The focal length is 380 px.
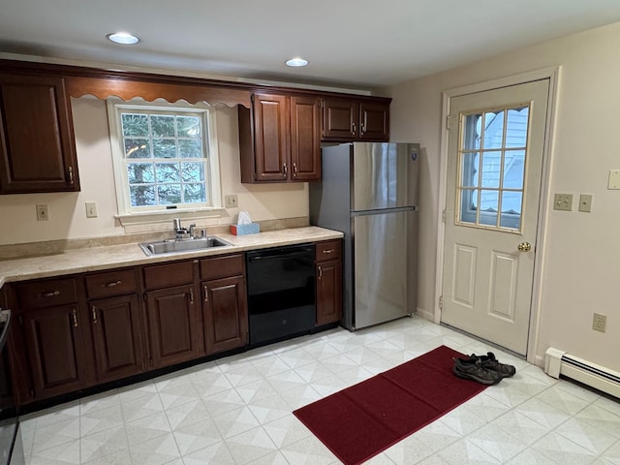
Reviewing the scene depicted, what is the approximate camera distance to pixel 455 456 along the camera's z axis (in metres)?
1.92

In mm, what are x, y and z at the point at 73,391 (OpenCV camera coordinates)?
(-1500, 1009, 2418)

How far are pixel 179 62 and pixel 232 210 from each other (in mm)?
1250

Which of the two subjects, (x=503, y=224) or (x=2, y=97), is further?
(x=503, y=224)

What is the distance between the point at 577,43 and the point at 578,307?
1686mm

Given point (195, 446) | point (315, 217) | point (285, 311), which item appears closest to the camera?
point (195, 446)

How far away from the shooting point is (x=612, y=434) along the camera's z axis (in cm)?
206

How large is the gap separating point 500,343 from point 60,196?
3.50 metres

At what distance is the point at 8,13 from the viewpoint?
1.90m

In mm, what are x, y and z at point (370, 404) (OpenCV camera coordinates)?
(373, 1058, 2350)

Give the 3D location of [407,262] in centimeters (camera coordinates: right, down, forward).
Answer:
(90, 27, 354)

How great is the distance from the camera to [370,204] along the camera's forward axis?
325cm

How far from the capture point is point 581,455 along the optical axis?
191cm

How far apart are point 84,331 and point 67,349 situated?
134 mm

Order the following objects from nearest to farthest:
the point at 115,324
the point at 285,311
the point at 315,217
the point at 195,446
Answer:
the point at 195,446, the point at 115,324, the point at 285,311, the point at 315,217

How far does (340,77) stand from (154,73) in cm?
155

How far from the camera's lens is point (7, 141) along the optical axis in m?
2.33

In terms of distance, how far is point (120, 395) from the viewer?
2.50m

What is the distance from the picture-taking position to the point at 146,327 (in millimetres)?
2596

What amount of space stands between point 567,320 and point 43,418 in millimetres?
3391

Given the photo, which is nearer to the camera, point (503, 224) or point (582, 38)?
point (582, 38)

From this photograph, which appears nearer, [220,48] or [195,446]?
[195,446]

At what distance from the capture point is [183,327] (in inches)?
107
